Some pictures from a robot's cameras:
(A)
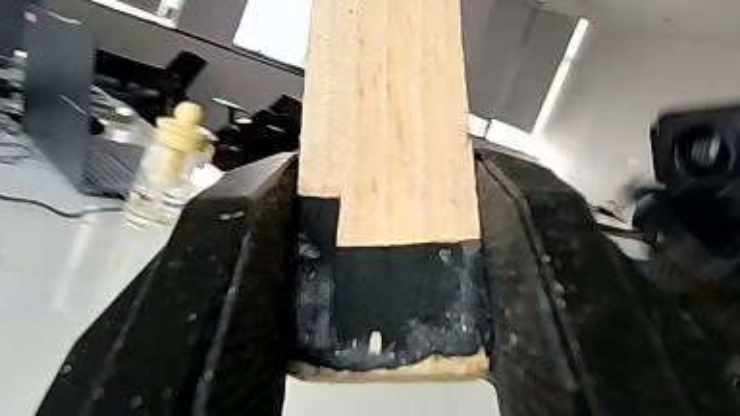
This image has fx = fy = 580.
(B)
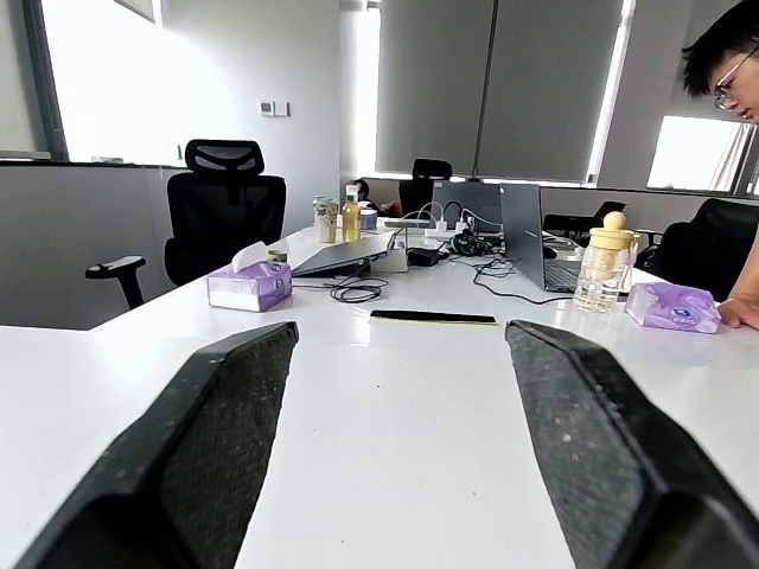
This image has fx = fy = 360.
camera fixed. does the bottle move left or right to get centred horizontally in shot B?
Left.

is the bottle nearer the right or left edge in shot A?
Left.

